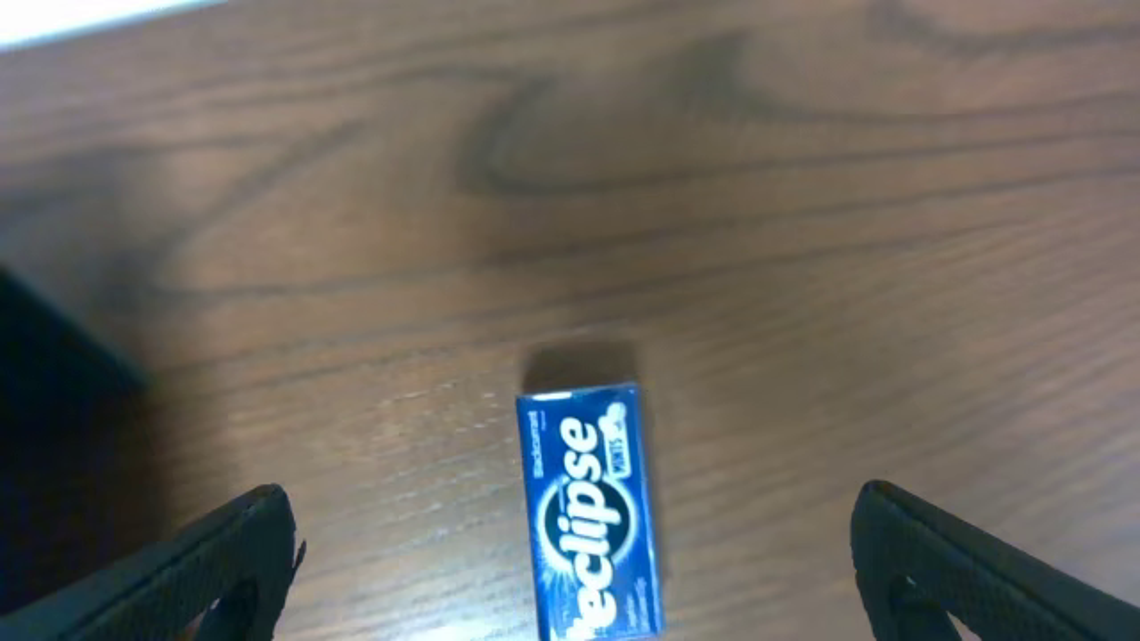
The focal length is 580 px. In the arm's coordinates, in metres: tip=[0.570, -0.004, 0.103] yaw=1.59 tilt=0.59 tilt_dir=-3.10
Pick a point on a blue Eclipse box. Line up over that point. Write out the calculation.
Blue Eclipse box: at (579, 424)
Spot straight below the gripper: (569, 476)
Error right in the picture: about 0.003 m
Error up in the picture: about 0.016 m
Picture right, in the arm's axes = (cos(yaw), sin(yaw)) = (cos(1.59), sin(1.59)) = (-0.019, 1.000)
Picture up, in the arm's axes = (-sin(yaw), cos(yaw)) = (-1.000, -0.019)
Move = error right * picture right + error up * picture up = 0.003 * (-0.019, 1.000) + 0.016 * (-1.000, -0.019) = (-0.016, 0.003) m
Target = tip + move = (0.570, -0.004) + (-0.016, 0.003) = (0.554, -0.001) m
Distance to move = sqrt((-0.016)^2 + 0.003^2) = 0.016 m
Lined up to begin with (within 0.02 m)? 0.016 < 0.02, so yes
